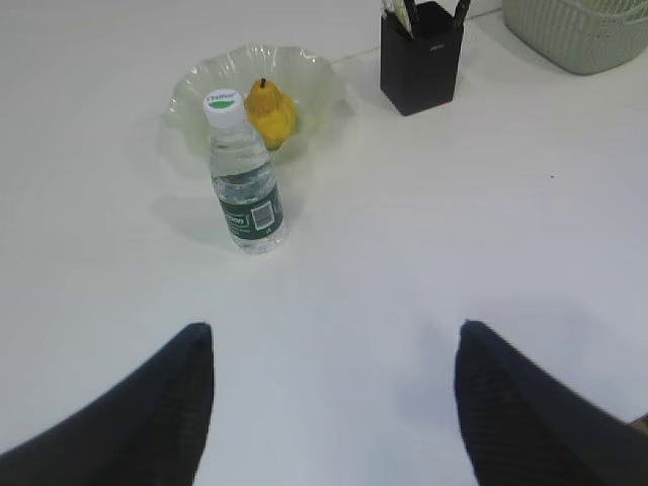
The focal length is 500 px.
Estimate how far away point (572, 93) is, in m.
0.649
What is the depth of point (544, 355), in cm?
43.4
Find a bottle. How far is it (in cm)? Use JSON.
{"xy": [244, 181], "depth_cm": 44.4}
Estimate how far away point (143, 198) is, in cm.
59.0
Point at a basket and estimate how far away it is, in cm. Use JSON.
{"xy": [588, 35], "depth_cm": 62.0}
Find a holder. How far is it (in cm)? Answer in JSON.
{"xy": [419, 66], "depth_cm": 59.4}
